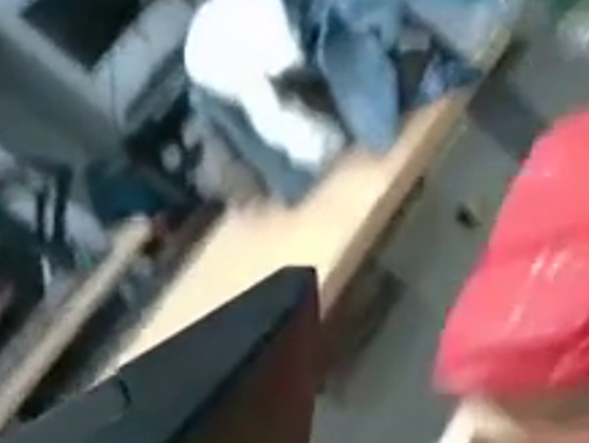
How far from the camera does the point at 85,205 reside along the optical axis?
3.580 metres

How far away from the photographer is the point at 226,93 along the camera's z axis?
149.3 centimetres

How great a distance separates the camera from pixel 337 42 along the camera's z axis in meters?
1.261

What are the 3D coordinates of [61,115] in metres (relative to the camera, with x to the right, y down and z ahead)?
(-0.959, -0.450, 3.847)

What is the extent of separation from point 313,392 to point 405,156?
1115 mm

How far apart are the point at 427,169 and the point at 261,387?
1113 mm

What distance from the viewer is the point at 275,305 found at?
9.4 centimetres

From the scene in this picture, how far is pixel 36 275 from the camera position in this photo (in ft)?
11.308

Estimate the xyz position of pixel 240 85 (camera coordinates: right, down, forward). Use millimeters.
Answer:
(-84, -222, 1453)

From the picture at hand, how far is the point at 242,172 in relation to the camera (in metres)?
1.667

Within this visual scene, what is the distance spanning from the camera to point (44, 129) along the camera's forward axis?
12.585 ft

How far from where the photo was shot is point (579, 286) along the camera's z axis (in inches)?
5.52

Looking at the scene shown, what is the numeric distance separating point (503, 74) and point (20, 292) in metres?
2.605

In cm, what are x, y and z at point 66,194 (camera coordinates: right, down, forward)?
(-87.0, -11.3, 360.5)

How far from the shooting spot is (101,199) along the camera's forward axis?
3.494 meters
